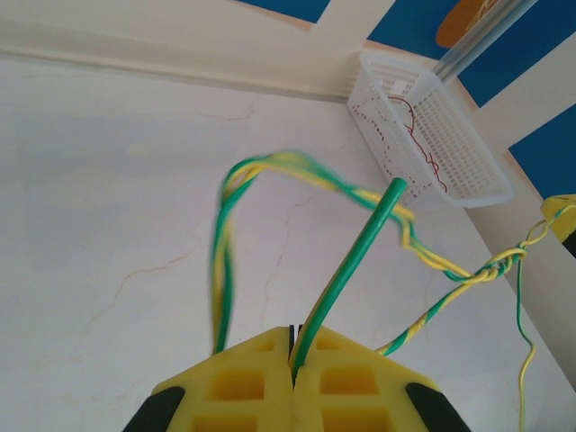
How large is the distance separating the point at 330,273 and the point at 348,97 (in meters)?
0.423

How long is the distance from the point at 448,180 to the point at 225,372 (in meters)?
0.795

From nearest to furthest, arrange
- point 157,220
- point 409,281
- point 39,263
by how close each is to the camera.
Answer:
point 39,263 → point 157,220 → point 409,281

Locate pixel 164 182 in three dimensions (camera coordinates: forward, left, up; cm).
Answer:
(43.8, 15.4, 4.1)

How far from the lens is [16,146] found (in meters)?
0.371

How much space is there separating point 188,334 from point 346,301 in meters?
0.218

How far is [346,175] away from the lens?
62.2 cm

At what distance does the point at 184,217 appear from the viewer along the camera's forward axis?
1.400 ft

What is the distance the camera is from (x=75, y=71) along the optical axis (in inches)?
17.86

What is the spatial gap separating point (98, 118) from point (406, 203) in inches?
19.51

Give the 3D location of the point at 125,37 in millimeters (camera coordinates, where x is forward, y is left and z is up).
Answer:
(481, 224, 244)

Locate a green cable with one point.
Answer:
[346, 271]

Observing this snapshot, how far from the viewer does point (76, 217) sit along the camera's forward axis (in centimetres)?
36.5

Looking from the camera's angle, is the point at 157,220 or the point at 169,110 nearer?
the point at 157,220

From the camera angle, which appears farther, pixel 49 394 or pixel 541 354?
pixel 541 354

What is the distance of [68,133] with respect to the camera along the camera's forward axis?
40.7 cm

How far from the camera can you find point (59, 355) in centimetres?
30.1

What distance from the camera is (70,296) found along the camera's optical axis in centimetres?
32.7
